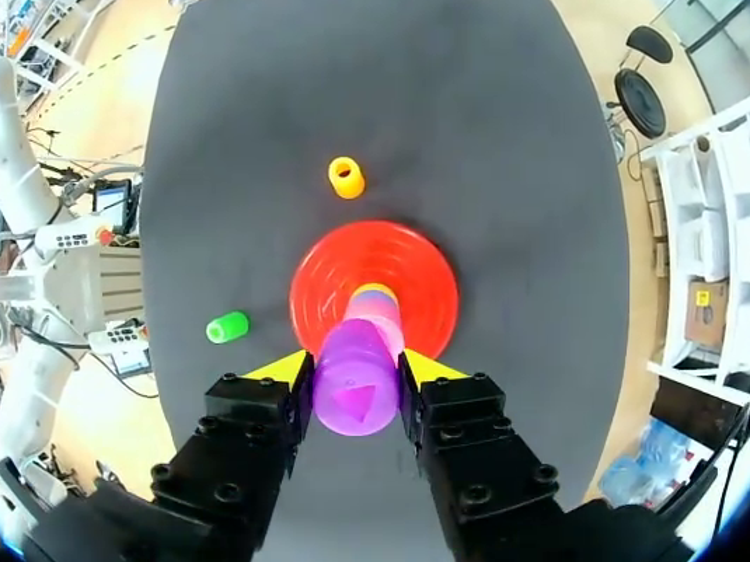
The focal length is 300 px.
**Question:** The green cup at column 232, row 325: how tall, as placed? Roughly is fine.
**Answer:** roughly 5 centimeters

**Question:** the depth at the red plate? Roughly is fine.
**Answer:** roughly 28 centimeters

